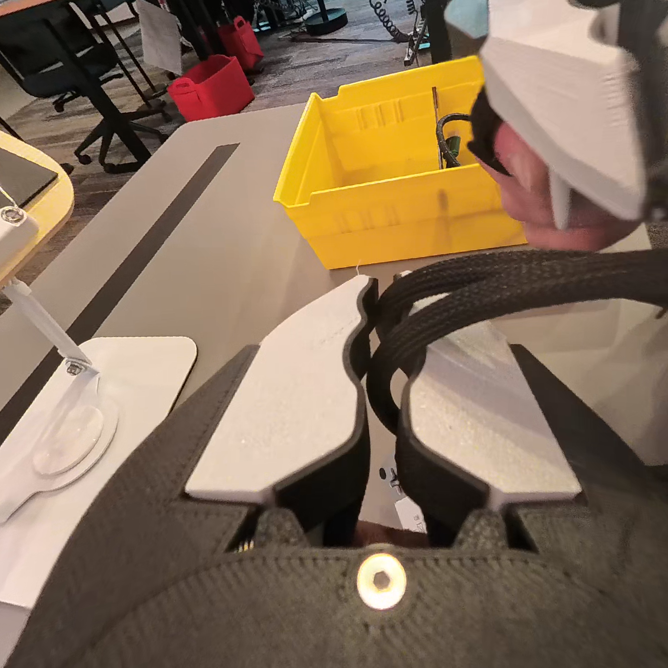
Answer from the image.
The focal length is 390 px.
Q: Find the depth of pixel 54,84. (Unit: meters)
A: 2.319 meters
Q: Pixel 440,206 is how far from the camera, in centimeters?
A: 31.5 centimeters
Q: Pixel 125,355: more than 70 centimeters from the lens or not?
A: no
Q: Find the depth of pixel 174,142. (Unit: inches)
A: 30.5 inches
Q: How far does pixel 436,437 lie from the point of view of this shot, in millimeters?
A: 71 millimeters
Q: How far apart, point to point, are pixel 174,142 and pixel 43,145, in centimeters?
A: 353.0 centimeters
